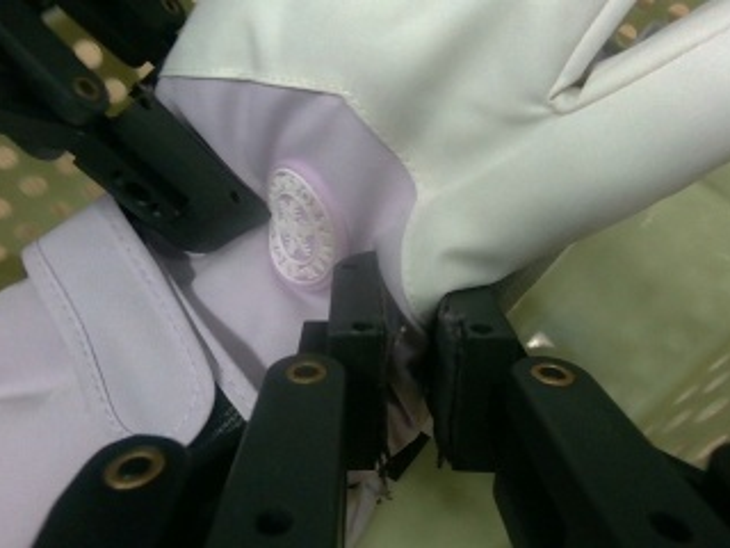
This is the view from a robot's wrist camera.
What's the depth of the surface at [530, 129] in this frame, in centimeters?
7.8cm
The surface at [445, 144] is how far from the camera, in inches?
3.3in
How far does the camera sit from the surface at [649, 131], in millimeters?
73mm
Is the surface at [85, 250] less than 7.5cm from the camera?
No
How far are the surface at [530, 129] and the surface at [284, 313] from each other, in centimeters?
5.5cm
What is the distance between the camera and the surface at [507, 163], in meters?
0.080m
